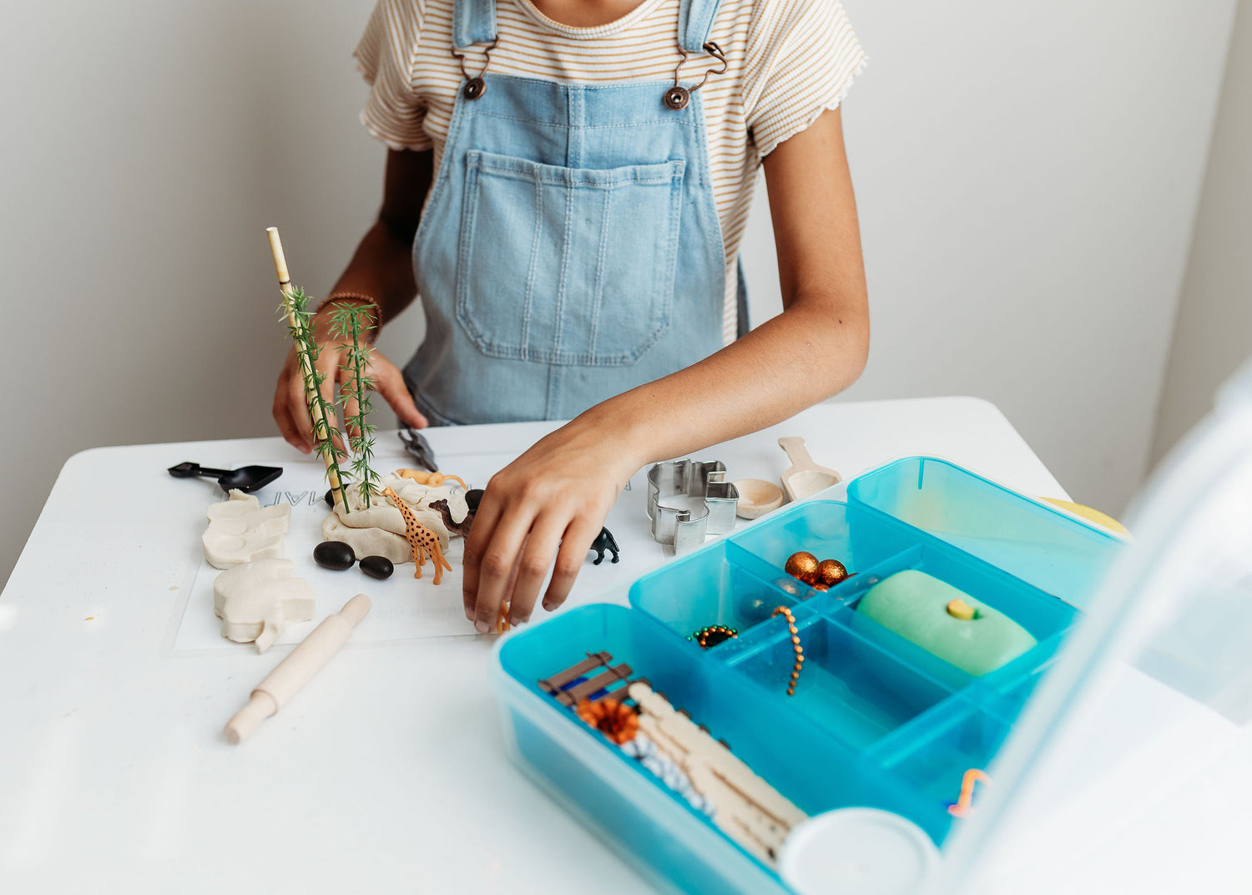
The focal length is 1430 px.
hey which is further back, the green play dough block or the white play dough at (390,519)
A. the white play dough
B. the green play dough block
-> A
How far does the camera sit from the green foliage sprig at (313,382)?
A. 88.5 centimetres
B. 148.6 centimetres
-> A
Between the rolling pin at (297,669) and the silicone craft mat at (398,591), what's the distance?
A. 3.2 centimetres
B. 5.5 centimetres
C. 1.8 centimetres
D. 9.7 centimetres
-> D
